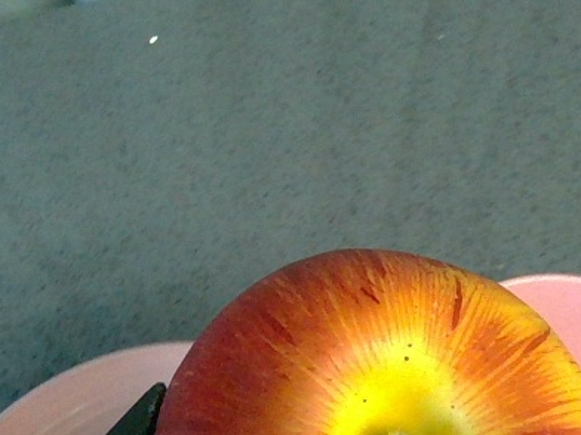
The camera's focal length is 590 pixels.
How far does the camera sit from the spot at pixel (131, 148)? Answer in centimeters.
36.0
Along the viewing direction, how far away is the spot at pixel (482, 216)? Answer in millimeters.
325
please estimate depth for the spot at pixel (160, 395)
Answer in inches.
3.5
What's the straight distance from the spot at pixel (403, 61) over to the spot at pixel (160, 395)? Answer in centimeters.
35.5
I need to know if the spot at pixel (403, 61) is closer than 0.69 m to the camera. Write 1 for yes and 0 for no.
1
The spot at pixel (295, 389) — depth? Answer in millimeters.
75
